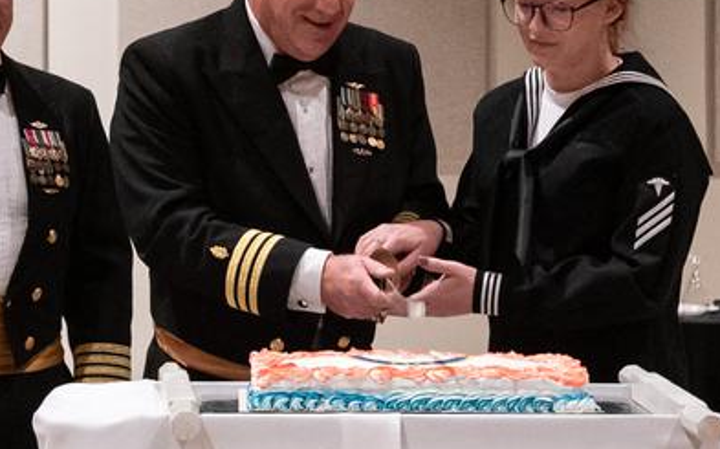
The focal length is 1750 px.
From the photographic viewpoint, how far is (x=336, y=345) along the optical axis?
2.46 m

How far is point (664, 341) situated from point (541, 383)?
52 cm

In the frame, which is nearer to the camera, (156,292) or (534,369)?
(534,369)

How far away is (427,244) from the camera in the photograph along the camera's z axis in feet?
7.67

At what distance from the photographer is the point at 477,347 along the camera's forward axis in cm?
764

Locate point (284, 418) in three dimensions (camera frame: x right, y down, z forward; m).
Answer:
(-0.08, 0.20, 1.80)

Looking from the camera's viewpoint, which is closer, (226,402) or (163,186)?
(226,402)

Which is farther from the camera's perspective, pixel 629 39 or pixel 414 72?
pixel 629 39

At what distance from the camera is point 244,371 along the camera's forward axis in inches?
96.9

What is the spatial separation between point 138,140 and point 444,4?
5250 mm

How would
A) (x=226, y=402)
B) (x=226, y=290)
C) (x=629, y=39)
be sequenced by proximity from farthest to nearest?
(x=629, y=39) → (x=226, y=290) → (x=226, y=402)

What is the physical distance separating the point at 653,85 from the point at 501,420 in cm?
75

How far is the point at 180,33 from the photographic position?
8.17ft

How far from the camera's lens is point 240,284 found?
2263 mm

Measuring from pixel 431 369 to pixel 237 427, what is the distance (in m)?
0.27

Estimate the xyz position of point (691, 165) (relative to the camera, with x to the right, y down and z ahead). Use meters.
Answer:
(0.44, -0.08, 2.38)

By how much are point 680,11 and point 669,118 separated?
5.54m

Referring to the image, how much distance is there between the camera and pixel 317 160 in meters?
2.47

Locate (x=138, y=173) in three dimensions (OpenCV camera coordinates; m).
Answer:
(-0.31, -0.07, 2.42)

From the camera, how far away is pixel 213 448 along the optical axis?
1.78 meters

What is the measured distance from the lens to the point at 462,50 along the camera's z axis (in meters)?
7.59

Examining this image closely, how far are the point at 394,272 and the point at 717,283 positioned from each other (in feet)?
18.9

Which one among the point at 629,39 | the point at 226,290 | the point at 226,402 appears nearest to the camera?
the point at 226,402
